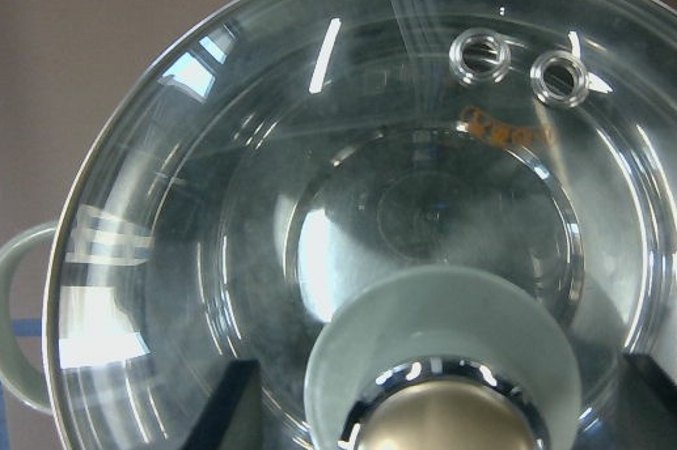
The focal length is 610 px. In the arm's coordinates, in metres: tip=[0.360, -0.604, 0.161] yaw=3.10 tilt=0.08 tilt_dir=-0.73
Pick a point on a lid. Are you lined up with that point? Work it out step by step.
Lid: at (400, 162)
Going straight down, the gripper lands at: (435, 371)
Gap right in the image ≈ -0.015 m
Gap up in the image ≈ 0.047 m
Image right, in the arm's axes = (cos(yaw), sin(yaw)) = (cos(3.10), sin(3.10)) = (-0.999, 0.042)
Image up, in the arm's axes = (-sin(yaw), cos(yaw)) = (-0.042, -0.999)
Move = gap right × image right + gap up × image up = -0.015 × (-0.999, 0.042) + 0.047 × (-0.042, -0.999) = (0.013, -0.048) m
Target = tip + move = (0.360, -0.604) + (0.013, -0.048) = (0.373, -0.652) m
Length of the move = √(0.013² + (-0.048)²) = 0.050 m
Lined up (within 0.02 m)? 0.050 ≥ 0.02, so no
